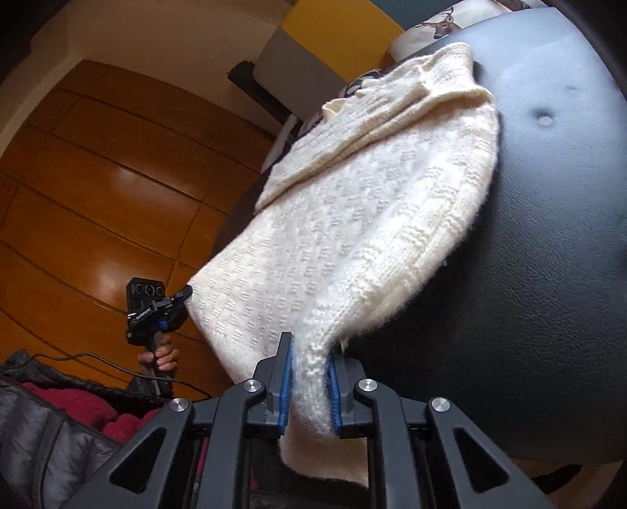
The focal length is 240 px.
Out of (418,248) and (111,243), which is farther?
(111,243)

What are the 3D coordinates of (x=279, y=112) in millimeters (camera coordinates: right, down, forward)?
(-159, -905, 1138)

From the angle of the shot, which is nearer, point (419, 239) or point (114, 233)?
point (419, 239)

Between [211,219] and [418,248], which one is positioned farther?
[211,219]

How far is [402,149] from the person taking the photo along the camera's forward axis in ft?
0.669

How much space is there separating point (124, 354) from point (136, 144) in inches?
49.32

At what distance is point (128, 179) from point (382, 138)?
1458 mm

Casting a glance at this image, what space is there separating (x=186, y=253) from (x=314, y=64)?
1.182 m

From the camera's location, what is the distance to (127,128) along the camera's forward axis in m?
1.017

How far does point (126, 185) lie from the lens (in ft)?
3.431

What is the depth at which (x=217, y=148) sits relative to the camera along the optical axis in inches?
54.65

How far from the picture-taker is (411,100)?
0.193 m

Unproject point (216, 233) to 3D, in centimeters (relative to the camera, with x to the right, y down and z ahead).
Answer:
(-54.6, -23.8, 136.3)

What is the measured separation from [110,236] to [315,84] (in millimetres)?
1312

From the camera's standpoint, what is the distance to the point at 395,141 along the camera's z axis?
218 millimetres

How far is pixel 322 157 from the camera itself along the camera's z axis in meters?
0.304

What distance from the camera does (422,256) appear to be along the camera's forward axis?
0.110 m

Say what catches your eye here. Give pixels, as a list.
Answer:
- cream cable-knit sweater (353, 219)
- black padded leather seat (549, 255)
